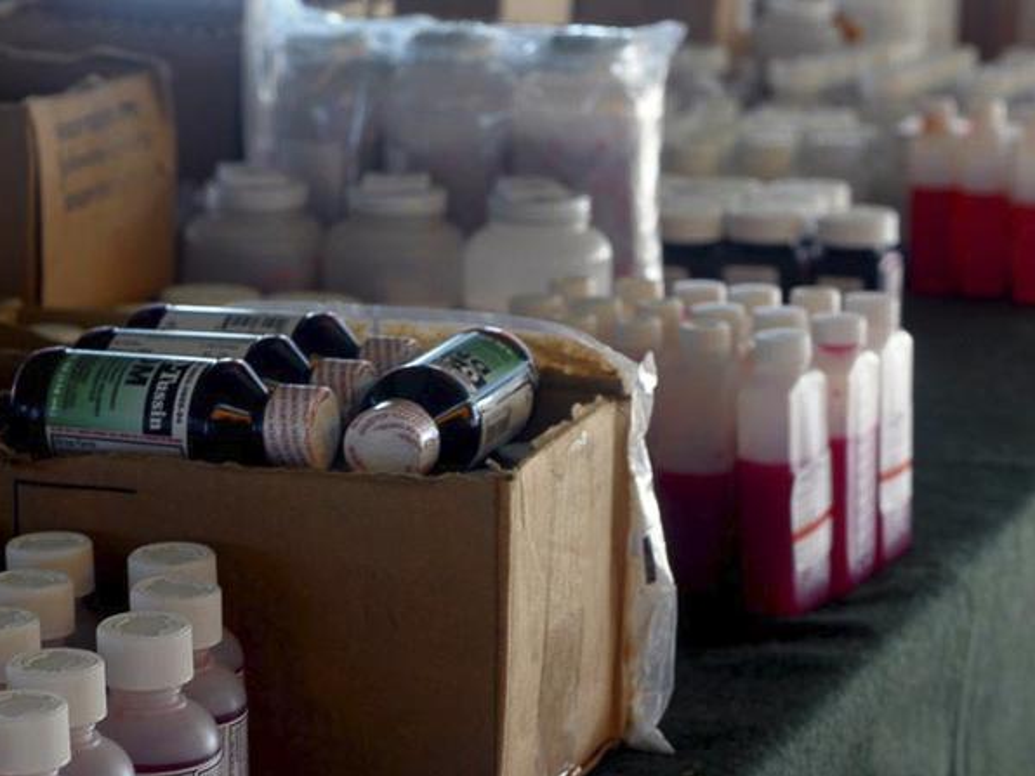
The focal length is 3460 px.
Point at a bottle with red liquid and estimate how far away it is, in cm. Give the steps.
Location: (785, 478)
Edges: (782, 328), (785, 613)
Span in pixels = √((785 − 782)² + (613 − 328)²) = 285 px
Physical span ≈ 13.1 cm
Depth = focal length × physical span / span in pixels = 3460 × 13.1 / 285 = 159.0 cm
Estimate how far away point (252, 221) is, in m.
1.952
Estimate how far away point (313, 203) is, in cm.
202.5
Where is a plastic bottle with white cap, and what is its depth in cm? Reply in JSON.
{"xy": [212, 700], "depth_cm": 125.2}
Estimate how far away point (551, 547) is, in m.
1.334
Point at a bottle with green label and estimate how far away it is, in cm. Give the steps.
Location: (169, 408)
Edges: (13, 394), (339, 426)
Span in pixels = √((339 − 13)² + (426 − 394)²) = 328 px
Physical span ≈ 12.4 cm
Depth = focal length × physical span / span in pixels = 3460 × 12.4 / 328 = 130.8 cm
